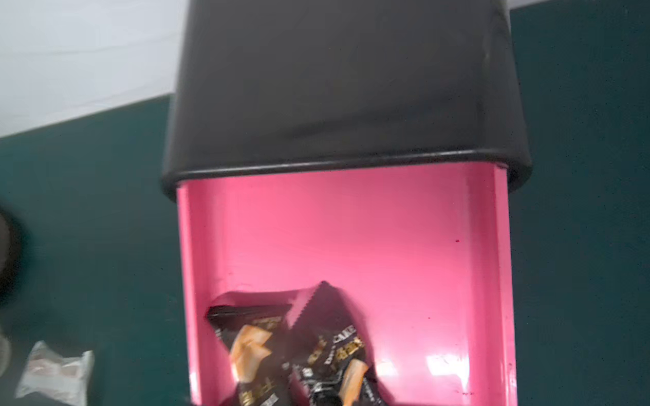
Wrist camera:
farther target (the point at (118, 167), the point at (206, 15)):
point at (118, 167)
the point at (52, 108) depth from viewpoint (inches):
17
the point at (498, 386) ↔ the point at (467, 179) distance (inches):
4
